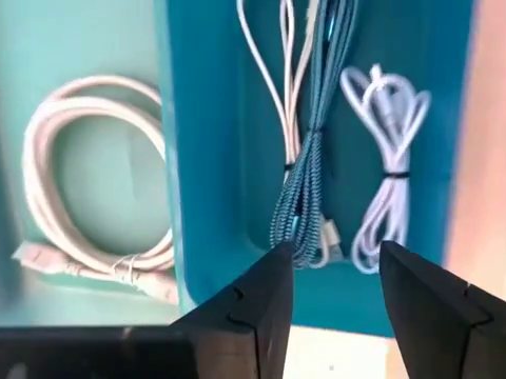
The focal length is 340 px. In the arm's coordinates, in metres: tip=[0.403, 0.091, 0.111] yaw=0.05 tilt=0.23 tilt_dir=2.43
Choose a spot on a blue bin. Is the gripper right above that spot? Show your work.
Blue bin: pixel (221, 124)
Going straight down, the gripper lands at: (348, 191)
Error right in the picture ≈ -0.070 m
Error up in the picture ≈ 0.041 m
Picture right, in the arm's axes = (cos(yaw), sin(yaw)) = (cos(0.05), sin(0.05)) = (0.999, 0.050)
Picture up, in the arm's axes = (-sin(yaw), cos(yaw)) = (-0.050, 0.999)
Move = error right · picture right + error up · picture up = -0.070 · (0.999, 0.050) + 0.041 · (-0.050, 0.999) = (-0.072, 0.037) m
New position = tip + move = (0.403, 0.091) + (-0.072, 0.037) = (0.331, 0.128) m
Distance to move = √((-0.072)² + 0.037²) = 0.081 m
Lined up (within 0.02 m)? 0.081 ≥ 0.02, so no
